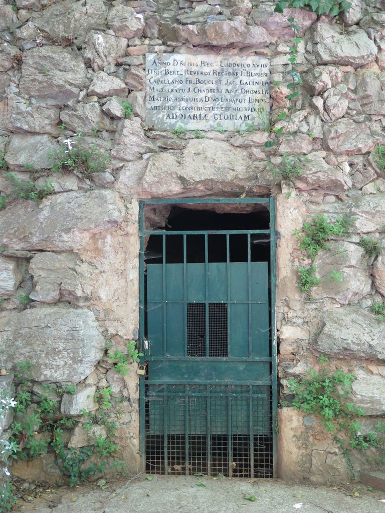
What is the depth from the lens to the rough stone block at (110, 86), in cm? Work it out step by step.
Opposite edges: (87, 90), (128, 90)
Physical size parallel to the image plane ≈ 33.7 cm
Size in the image = 128 - 87 = 41 px
Focal length ≈ 460 px
Depth = focal length × physical size / size in the image = 460 × 33.7 / 41 = 378.1 cm
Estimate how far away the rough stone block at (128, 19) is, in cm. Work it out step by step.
Opposite edges: (107, 21), (144, 21)
Physical size parallel to the image plane ≈ 31.3 cm
Size in the image = 144 - 107 = 37 px
Depth = focal length × physical size / size in the image = 460 × 31.3 / 37 = 389.1 cm
